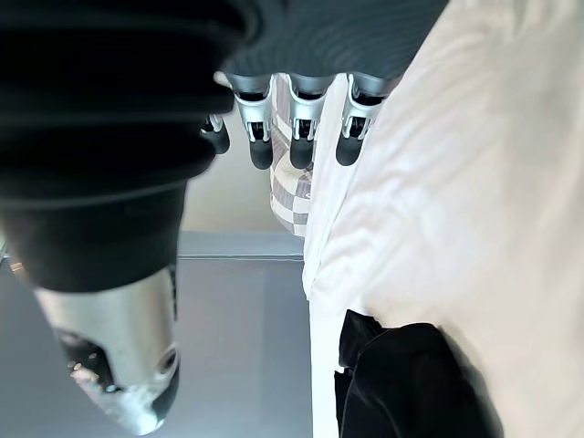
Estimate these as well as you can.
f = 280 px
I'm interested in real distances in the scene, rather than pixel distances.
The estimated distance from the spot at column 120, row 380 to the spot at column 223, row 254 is 1165 millimetres.
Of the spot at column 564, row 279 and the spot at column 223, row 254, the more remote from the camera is the spot at column 223, row 254.
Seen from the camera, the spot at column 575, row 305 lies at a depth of 132 millimetres.
